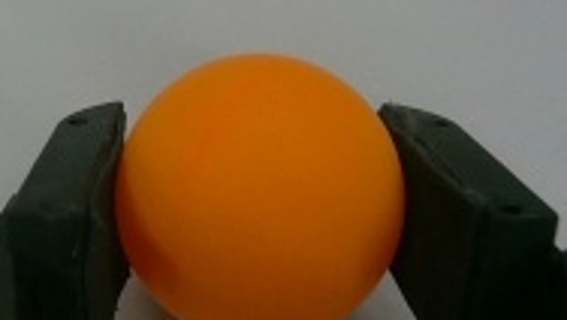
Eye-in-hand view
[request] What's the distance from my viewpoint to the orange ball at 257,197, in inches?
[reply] Approx. 2.8 inches
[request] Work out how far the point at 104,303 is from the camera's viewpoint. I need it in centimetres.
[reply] Approx. 7.7 centimetres
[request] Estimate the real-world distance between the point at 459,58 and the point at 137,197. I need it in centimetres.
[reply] Approx. 9.5 centimetres
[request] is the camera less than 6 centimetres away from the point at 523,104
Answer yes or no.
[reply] No
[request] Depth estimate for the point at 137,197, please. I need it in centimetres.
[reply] Approx. 7.7 centimetres
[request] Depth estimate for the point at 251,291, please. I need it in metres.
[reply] Approx. 0.073 metres
